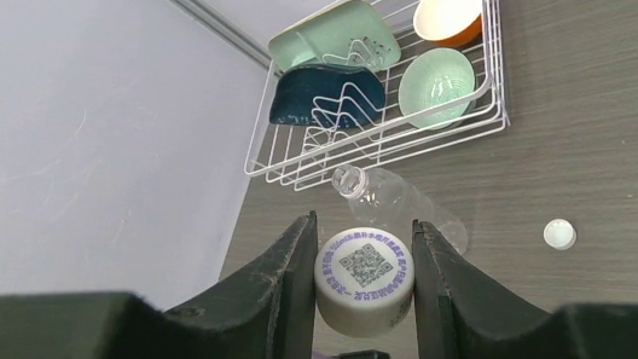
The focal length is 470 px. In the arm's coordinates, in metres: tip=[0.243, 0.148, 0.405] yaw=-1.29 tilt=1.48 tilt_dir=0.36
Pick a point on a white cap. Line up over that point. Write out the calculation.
White cap: pixel (366, 278)
Going straight down, the gripper lands at: (367, 231)
Offset right in the picture ≈ 0.007 m
Offset up in the picture ≈ -0.020 m
Picture right, in the arm's axes = (cos(yaw), sin(yaw)) = (cos(-1.29), sin(-1.29)) = (0.277, -0.961)
Picture up, in the arm's axes = (-sin(yaw), cos(yaw)) = (0.961, 0.277)
Move = offset right × picture right + offset up × picture up = 0.007 × (0.277, -0.961) + (-0.020) × (0.961, 0.277) = (-0.017, -0.012) m
New position = tip + move = (0.243, 0.148) + (-0.017, -0.012) = (0.226, 0.136) m
Length of the move = √((-0.017)² + (-0.012)²) = 0.021 m
Lined up already (within 0.02 m)? 0.021 ≥ 0.02, so no
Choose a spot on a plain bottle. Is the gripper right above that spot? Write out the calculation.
Plain bottle: pixel (393, 203)
Going straight down, the gripper lands at: (367, 231)
Offset right in the picture ≈ -0.157 m, after correcting for the viewing angle (in raw pixels, the point is right of the landing spot)
Offset up in the picture ≈ 0.168 m
Picture right, in the arm's axes = (cos(yaw), sin(yaw)) = (cos(-1.29), sin(-1.29)) = (0.277, -0.961)
Picture up, in the arm's axes = (-sin(yaw), cos(yaw)) = (0.961, 0.277)
Move = offset right × picture right + offset up × picture up = -0.157 × (0.277, -0.961) + 0.168 × (0.961, 0.277) = (0.118, 0.197) m
New position = tip + move = (0.243, 0.148) + (0.118, 0.197) = (0.361, 0.345) m
Length of the move = √(0.118² + 0.197²) = 0.230 m
Lined up (within 0.02 m)? 0.230 ≥ 0.02, so no
